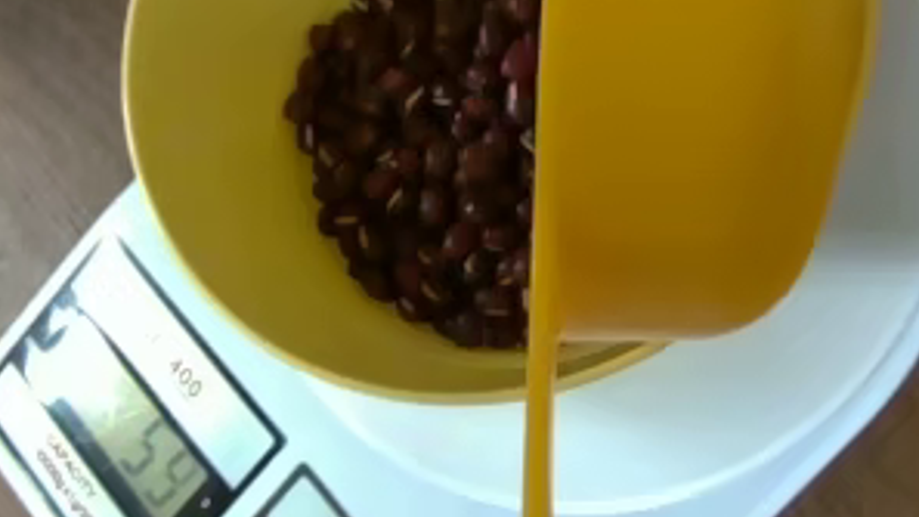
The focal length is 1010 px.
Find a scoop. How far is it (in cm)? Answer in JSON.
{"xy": [707, 44], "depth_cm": 10.1}
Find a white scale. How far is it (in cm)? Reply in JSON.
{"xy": [273, 512], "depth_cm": 21.2}
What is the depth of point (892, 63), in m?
0.183
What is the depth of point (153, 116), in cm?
16.7
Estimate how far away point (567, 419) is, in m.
0.185
